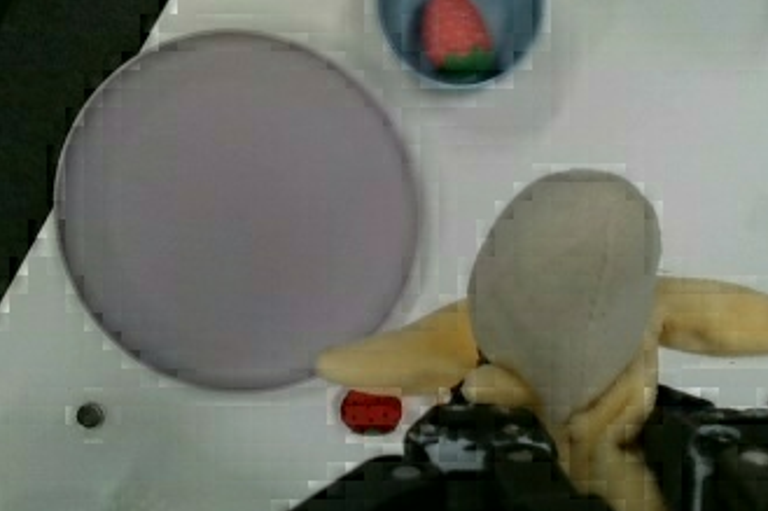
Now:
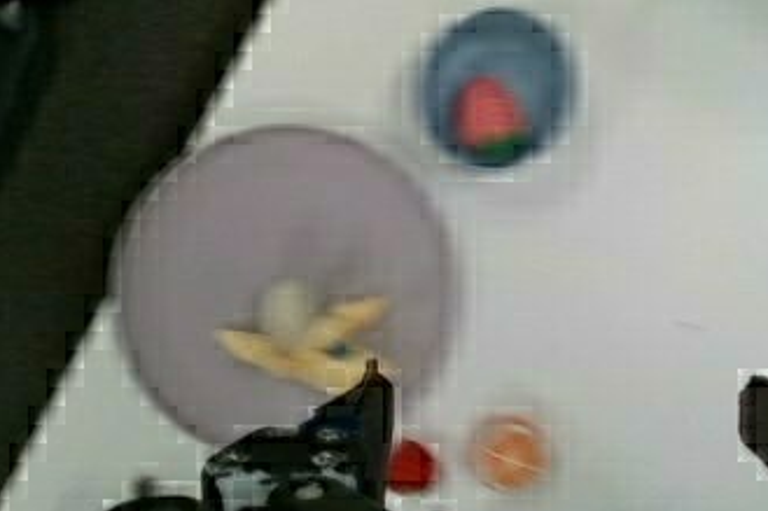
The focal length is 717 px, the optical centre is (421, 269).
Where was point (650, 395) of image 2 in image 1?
hidden
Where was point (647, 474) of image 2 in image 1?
out of view
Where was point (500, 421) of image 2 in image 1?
out of view
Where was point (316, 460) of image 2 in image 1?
on the gripper
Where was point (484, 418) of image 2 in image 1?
out of view
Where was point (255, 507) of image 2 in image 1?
on the gripper
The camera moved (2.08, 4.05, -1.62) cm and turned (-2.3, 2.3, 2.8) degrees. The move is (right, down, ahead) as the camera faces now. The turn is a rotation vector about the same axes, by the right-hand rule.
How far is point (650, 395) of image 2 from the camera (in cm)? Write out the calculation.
In image 1: hidden, so can't triangulate
Depth by eye ~ 54.0 cm
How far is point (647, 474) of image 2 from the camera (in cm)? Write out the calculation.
In image 1: out of view, so can't triangulate
Depth by eye ~ 54.0 cm
